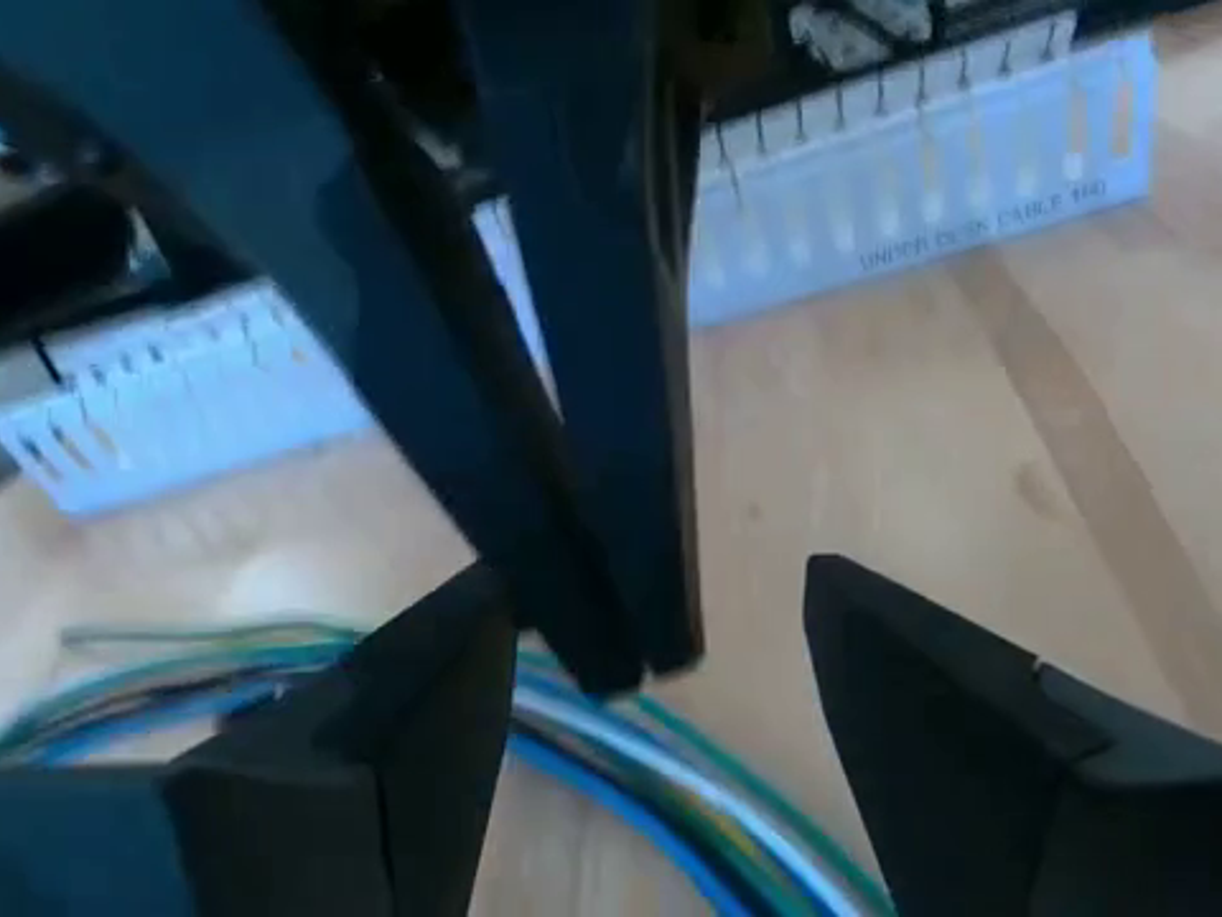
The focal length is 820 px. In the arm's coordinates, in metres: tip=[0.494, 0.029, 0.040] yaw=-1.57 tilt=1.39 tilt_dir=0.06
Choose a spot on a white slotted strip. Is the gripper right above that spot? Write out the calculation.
White slotted strip: at (933, 177)
Where the gripper would land: (754, 810)
Offset right in the image ≈ 0.092 m
Offset up in the image ≈ 0.175 m
Image right, in the arm's axes = (cos(yaw), sin(yaw)) = (cos(-1.57), sin(-1.57)) = (0.001, -1.000)
Image up, in the arm's axes = (-sin(yaw), cos(yaw)) = (1.000, 0.001)
Move = offset right × image right + offset up × image up = 0.092 × (0.001, -1.000) + 0.175 × (1.000, 0.001) = (0.175, -0.092) m
Target = tip + move = (0.494, 0.029) + (0.175, -0.092) = (0.669, -0.063) m
Distance to move = √(0.175² + (-0.092)²) = 0.198 m
Lined up (within 0.02 m)? 0.198 ≥ 0.02, so no
